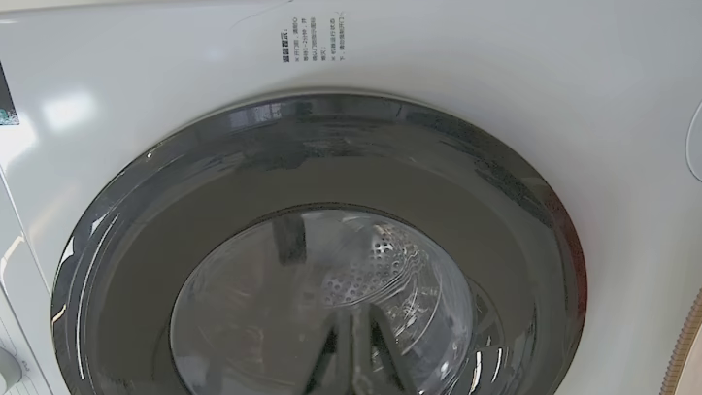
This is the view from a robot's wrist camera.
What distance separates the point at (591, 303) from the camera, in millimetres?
524
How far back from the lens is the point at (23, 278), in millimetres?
441
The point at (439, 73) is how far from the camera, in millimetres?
414
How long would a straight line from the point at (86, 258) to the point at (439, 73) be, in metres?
0.323
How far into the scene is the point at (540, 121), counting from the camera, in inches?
17.5
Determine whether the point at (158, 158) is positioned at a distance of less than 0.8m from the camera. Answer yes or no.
yes
